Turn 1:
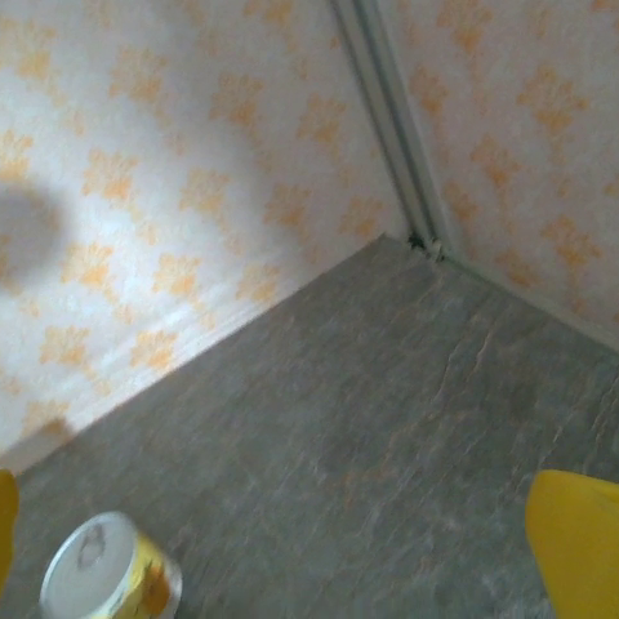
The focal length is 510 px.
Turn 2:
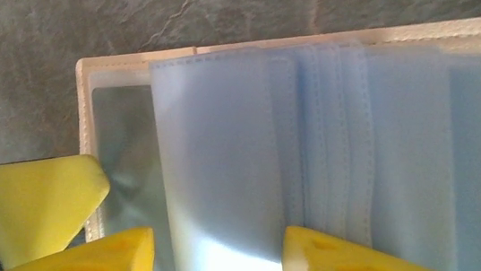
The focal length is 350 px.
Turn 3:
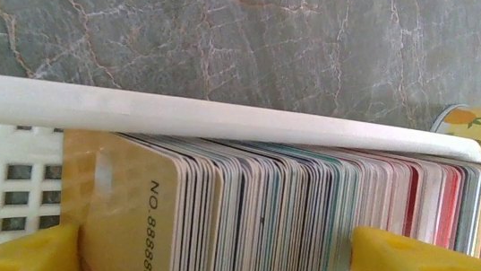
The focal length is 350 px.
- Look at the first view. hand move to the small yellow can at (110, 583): Left by 0.106 meters / down by 0.233 meters / forward by 0.145 meters
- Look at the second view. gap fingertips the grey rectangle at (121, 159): 0.054 meters
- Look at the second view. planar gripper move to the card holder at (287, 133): Right by 0.016 meters / up by 0.031 meters
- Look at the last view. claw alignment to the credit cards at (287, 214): Right by 0.015 meters / up by 0.017 meters
